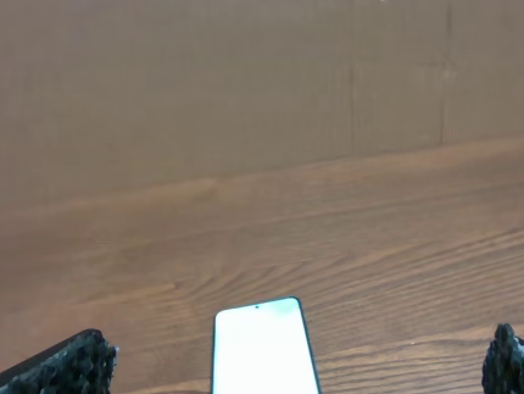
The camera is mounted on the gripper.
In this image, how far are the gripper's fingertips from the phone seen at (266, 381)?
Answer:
8.0 in.
